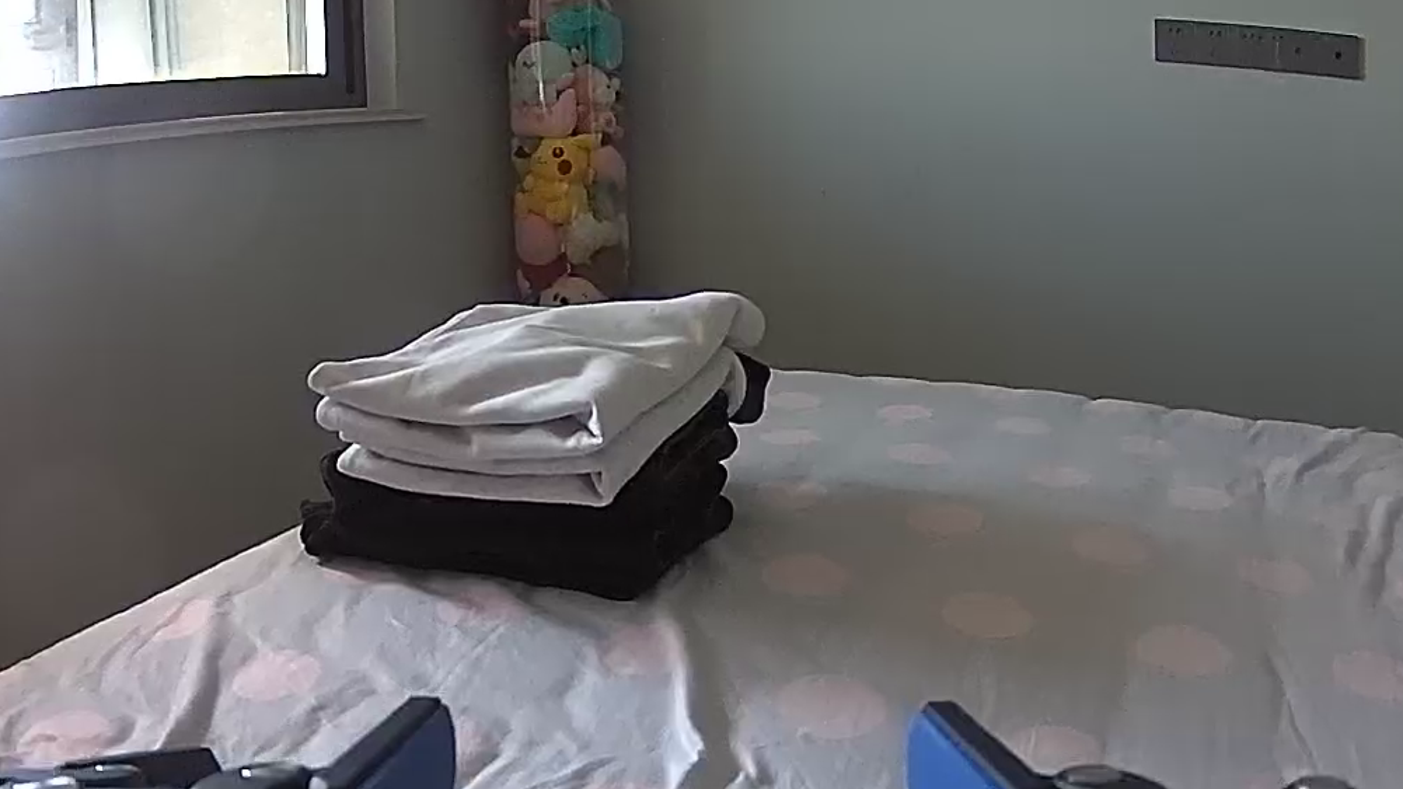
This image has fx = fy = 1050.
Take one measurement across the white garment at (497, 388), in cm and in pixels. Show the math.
True size ≈ 32.2 cm
Opposite edges: (322, 398), (717, 377)
Size in the image = √((717 - 322)² + (398 - 377)²) = 396 px
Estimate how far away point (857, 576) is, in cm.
86.4
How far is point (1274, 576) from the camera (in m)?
0.812
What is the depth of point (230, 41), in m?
1.823
